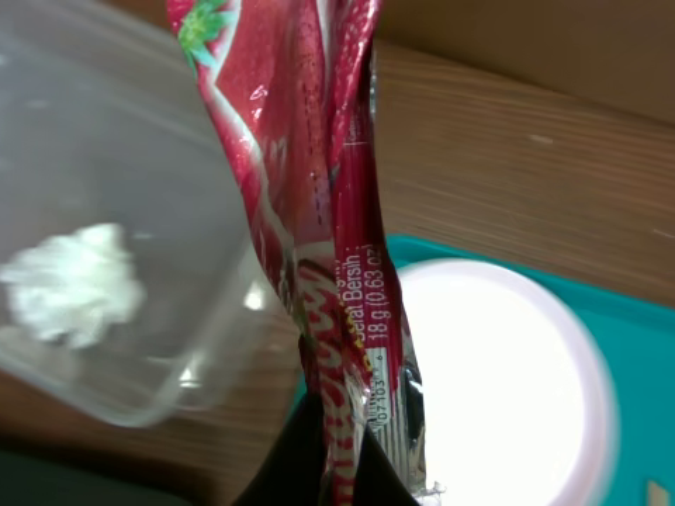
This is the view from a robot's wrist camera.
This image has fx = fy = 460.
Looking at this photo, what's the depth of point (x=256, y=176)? About 8.6 cm.
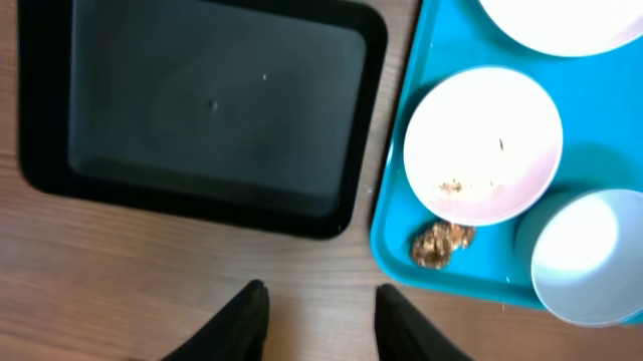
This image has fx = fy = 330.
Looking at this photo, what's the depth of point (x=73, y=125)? About 28.9 cm.
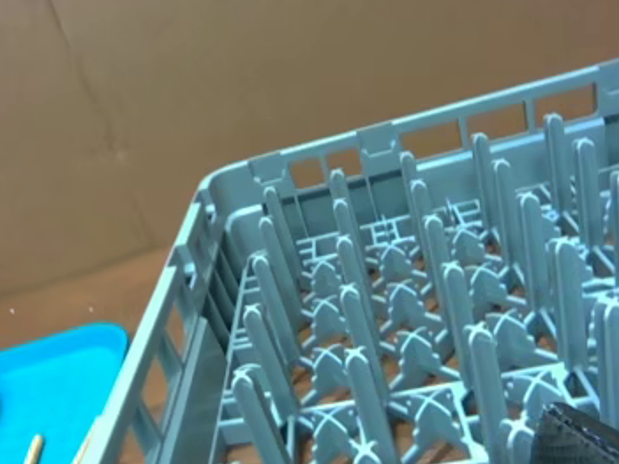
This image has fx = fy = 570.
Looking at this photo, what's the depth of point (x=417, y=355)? About 35.2 cm.
